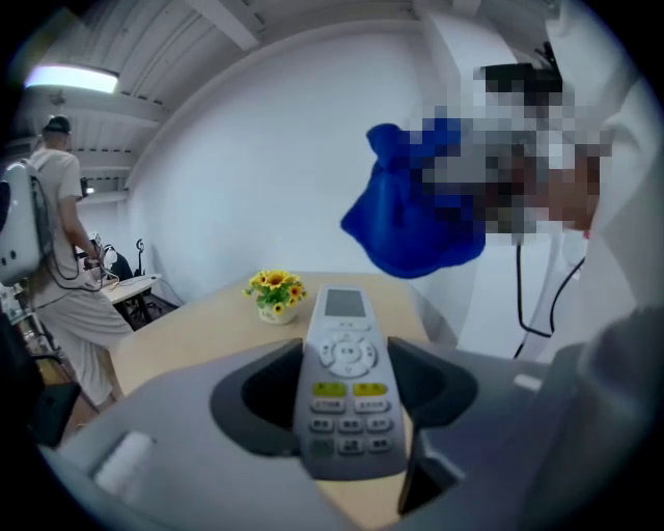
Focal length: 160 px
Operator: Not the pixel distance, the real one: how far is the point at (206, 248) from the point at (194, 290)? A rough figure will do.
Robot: 663 millimetres
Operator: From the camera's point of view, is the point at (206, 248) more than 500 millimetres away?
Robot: yes
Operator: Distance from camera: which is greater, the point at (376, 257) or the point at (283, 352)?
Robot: the point at (376, 257)
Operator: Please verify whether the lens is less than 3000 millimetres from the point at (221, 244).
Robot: yes
